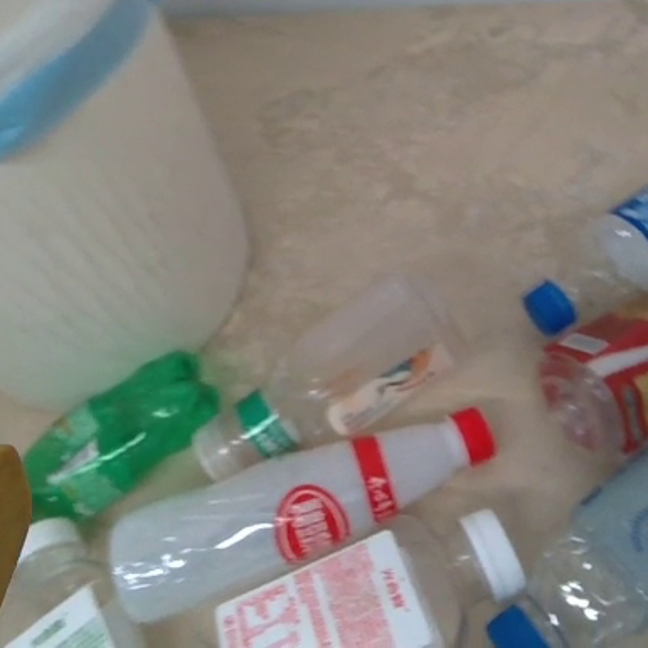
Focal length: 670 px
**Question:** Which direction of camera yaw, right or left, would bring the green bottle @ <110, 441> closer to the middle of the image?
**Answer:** left

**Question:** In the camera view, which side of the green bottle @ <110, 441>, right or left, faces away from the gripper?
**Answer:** left

